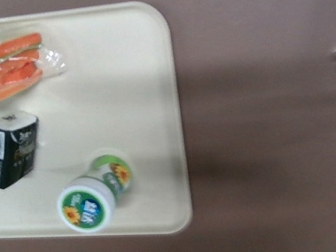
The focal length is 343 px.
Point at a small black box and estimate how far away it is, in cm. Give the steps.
Position in the image: (10, 149)
Endpoints: (8, 186), (13, 114)
Span in pixels = √((13 - 8)² + (186 - 114)²) = 72 px
Physical span ≈ 8.0 cm
Depth = focal length × physical span / span in pixels = 343 × 8.0 / 72 = 38.1 cm
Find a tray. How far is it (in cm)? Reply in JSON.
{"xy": [151, 93], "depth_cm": 36.9}
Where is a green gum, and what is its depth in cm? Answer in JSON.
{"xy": [95, 196], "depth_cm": 32.8}
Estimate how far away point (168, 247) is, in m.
0.440
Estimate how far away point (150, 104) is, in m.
0.373
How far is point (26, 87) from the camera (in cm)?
35.6
